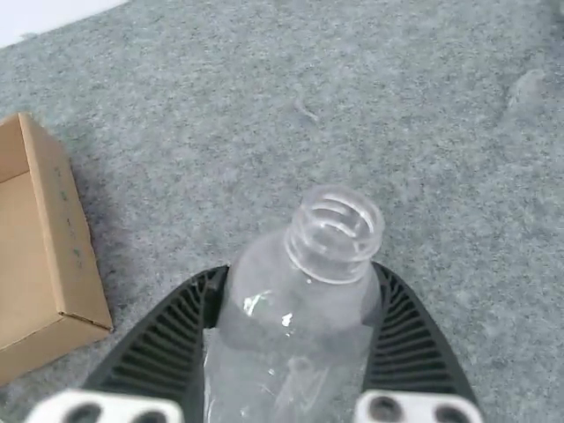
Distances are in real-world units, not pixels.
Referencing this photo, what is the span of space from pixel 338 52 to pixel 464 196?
169 millimetres

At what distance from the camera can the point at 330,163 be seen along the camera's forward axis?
30.2cm

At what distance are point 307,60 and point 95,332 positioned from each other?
0.27 m

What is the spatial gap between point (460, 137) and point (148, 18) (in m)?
0.32

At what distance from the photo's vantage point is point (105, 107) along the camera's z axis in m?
0.35

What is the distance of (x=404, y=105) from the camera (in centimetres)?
31.8

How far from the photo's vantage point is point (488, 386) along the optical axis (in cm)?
22.5

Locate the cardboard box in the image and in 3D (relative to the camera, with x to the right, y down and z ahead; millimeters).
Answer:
(75, 235), at (-144, 16, 268)

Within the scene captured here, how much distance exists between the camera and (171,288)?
10.65 inches

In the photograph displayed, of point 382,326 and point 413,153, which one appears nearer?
point 382,326

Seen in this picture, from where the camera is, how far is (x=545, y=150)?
289mm

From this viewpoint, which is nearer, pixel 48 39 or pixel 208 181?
pixel 208 181

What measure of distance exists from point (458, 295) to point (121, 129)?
0.29 meters

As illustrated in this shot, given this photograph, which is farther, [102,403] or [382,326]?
[382,326]

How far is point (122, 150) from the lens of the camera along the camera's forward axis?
1.081 feet

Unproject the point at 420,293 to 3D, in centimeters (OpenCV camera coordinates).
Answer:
(8.3, 5.1, 25.2)

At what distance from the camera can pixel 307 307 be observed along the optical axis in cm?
10.9

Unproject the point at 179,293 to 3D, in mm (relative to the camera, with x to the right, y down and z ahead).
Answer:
(-31, 23, 113)
